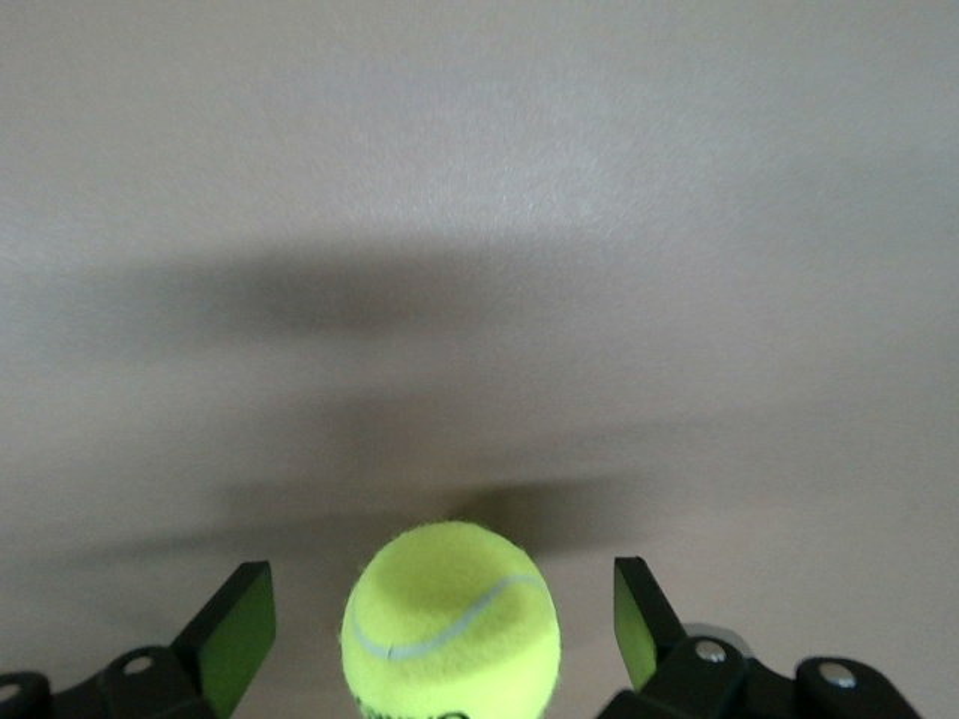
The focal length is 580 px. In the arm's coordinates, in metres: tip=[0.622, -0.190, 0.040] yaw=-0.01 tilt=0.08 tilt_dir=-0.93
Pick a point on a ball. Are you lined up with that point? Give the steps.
Ball: at (453, 620)
Going straight down, the gripper lands at: (445, 562)
Error right in the picture ≈ 0.002 m
Error up in the picture ≈ -0.010 m
Picture right, in the arm's axes = (cos(yaw), sin(yaw)) = (cos(-0.01), sin(-0.01)) = (1.000, -0.010)
Picture up, in the arm's axes = (-sin(yaw), cos(yaw)) = (0.010, 1.000)
Move = error right × picture right + error up × picture up = 0.002 × (1.000, -0.010) + (-0.010) × (0.010, 1.000) = (0.002, -0.010) m
Goal = tip + move = (0.622, -0.190) + (0.002, -0.010) = (0.624, -0.200) m
Distance to move = √(0.002² + (-0.010)²) = 0.010 m
Lined up (within 0.02 m)? 0.010 < 0.02, so yes
